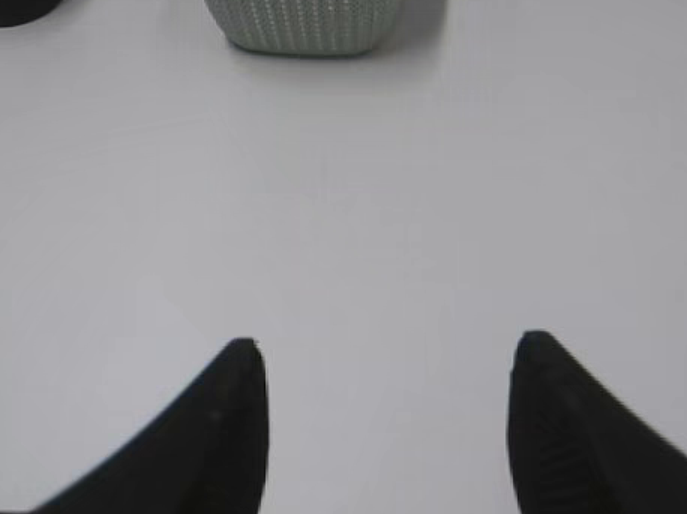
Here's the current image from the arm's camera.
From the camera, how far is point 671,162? 44.0 cm
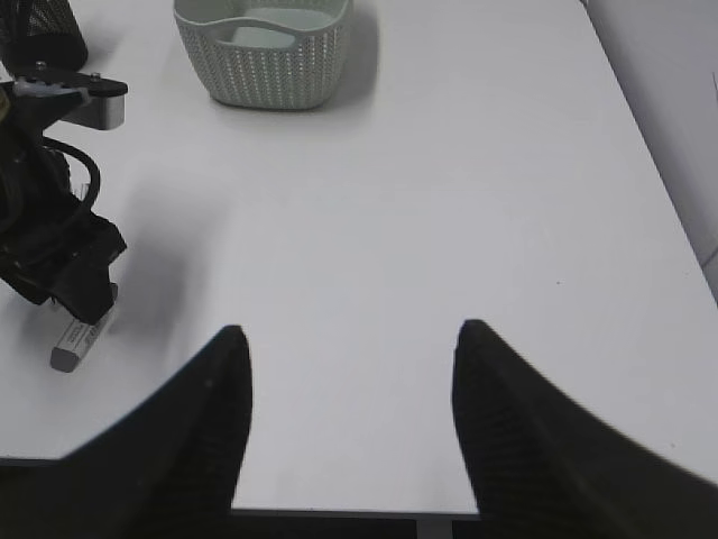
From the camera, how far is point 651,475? 6.7 cm
